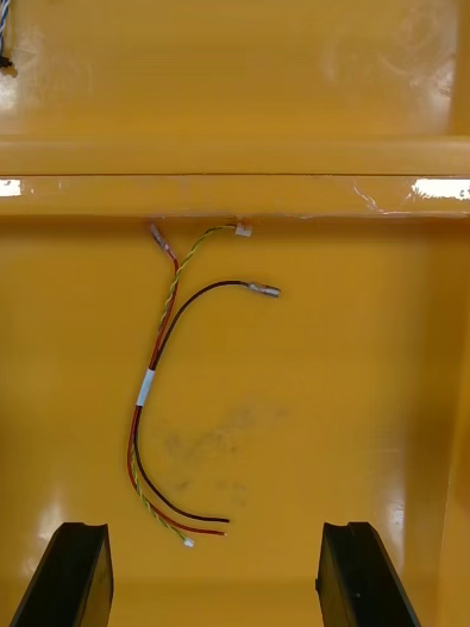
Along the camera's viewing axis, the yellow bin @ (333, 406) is 0.278 m out.
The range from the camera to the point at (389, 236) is 0.258 m.
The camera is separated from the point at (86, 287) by 0.256 m.
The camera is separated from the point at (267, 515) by 0.291 m.
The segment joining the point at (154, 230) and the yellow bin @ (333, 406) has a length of 0.144 m.
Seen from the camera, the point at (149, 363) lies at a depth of 0.267 m.
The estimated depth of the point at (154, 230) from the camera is 0.248 m.
